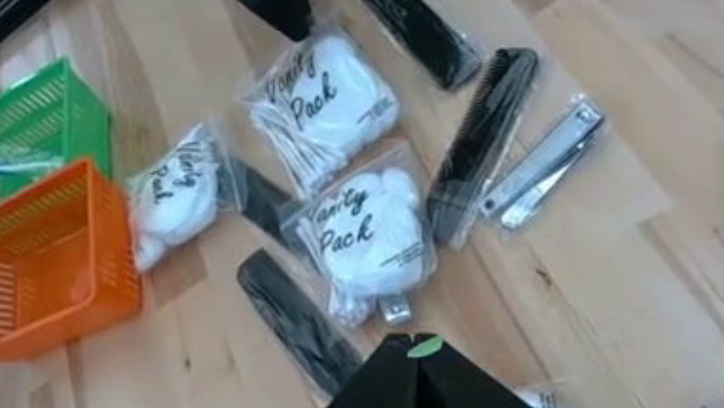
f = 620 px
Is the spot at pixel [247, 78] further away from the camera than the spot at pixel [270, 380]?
yes

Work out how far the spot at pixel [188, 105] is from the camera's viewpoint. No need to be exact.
0.49 m

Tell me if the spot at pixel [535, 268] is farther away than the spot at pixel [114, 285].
no

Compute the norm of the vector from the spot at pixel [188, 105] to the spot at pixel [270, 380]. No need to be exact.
0.24 m

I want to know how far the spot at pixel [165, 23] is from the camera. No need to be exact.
0.55 m

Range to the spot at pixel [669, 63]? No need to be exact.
0.34 m

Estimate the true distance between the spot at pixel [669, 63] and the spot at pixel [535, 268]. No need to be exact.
0.13 m

